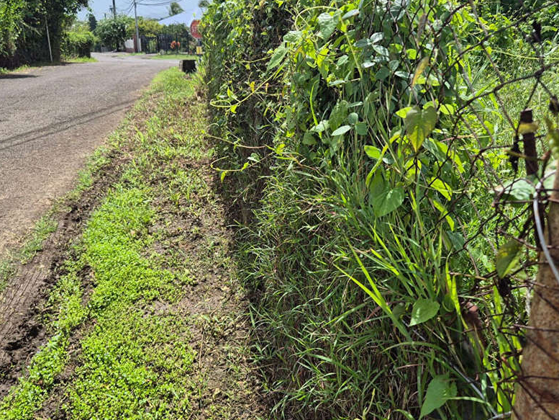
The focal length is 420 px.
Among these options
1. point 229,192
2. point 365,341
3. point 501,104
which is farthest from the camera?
point 229,192

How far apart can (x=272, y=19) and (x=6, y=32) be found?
47.3ft

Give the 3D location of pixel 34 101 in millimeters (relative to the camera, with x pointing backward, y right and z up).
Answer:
(-7659, -4695, 2065)

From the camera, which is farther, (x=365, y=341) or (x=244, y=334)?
(x=244, y=334)

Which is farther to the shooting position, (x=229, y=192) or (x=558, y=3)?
(x=229, y=192)

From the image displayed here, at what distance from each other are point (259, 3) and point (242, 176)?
1348 mm

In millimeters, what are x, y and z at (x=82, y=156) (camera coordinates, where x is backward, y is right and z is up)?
(-4813, -2342, 633)

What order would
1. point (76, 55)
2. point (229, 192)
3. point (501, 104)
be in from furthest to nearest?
point (76, 55) > point (229, 192) > point (501, 104)

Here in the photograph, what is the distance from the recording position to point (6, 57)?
45.2ft

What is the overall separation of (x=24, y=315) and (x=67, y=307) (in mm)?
230

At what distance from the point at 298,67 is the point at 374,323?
1282 millimetres

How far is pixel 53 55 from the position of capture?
1954 centimetres

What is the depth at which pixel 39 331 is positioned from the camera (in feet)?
7.45

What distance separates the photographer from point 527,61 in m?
2.93

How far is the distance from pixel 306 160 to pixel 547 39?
2.72 meters

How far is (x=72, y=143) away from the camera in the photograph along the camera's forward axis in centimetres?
531

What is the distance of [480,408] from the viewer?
1163mm

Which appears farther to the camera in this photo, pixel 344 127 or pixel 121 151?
pixel 121 151

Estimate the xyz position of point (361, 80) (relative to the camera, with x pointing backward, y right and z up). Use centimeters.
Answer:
(-162, 31, 50)

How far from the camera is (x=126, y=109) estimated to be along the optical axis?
24.5 ft

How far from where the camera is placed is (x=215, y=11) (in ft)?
18.0

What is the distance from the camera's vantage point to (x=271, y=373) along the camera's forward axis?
2.16 metres

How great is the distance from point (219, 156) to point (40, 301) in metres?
2.35
